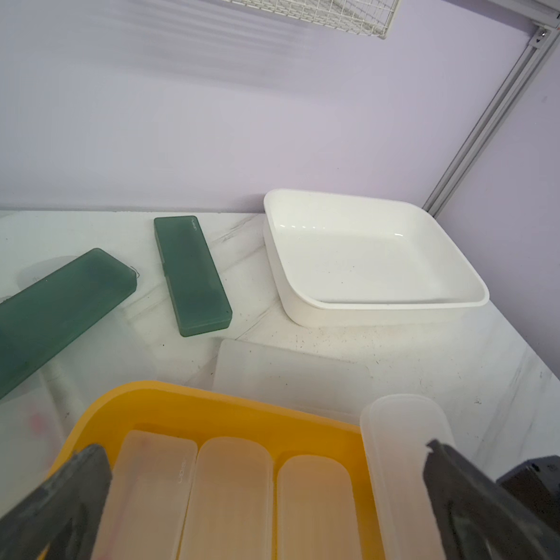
Where's the green case seen at column 202, row 308 relative to the claw, left or right?
(1) right
(2) left
(2) left

How far forward must the end effector still travel before its fingertips draw even with the green case seen at column 202, row 308?
(1) 11.6 in
(2) 6.2 in
(1) 11.6 in

